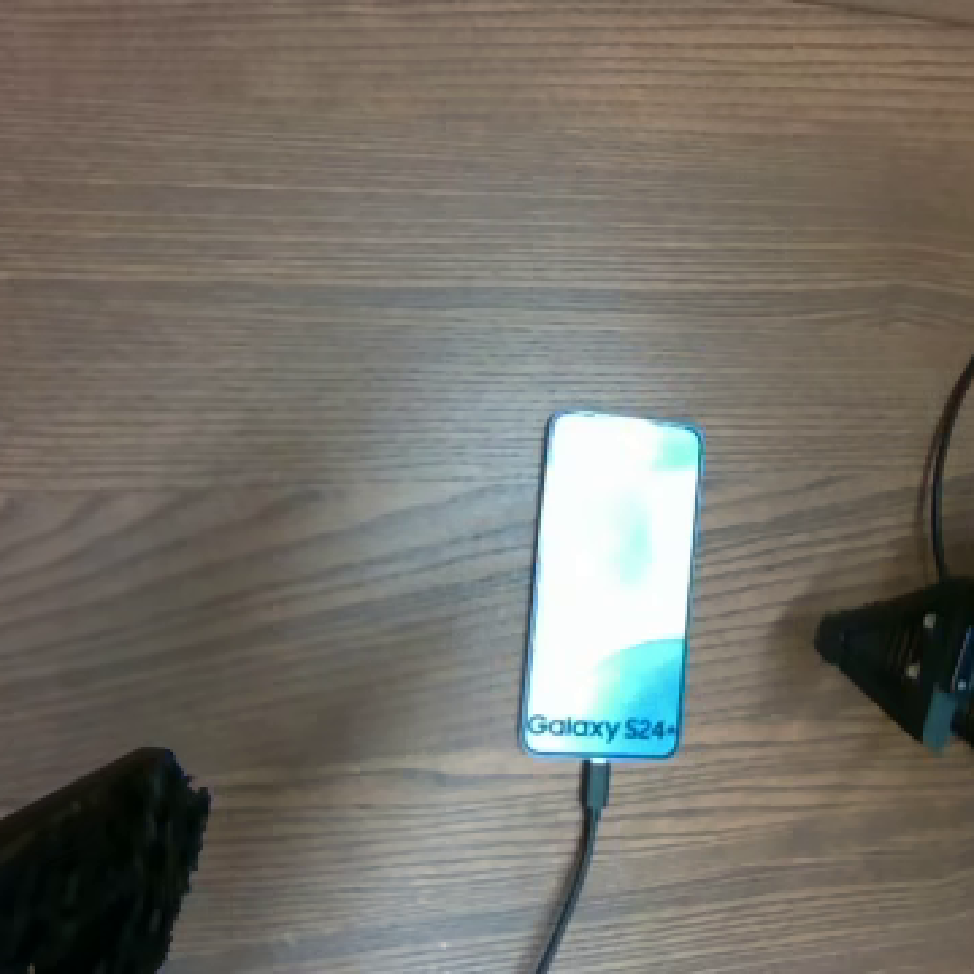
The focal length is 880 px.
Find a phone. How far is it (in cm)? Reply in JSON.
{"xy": [623, 472], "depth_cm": 41.7}
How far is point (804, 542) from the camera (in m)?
0.45
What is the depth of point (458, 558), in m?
0.40
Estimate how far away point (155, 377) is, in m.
0.37
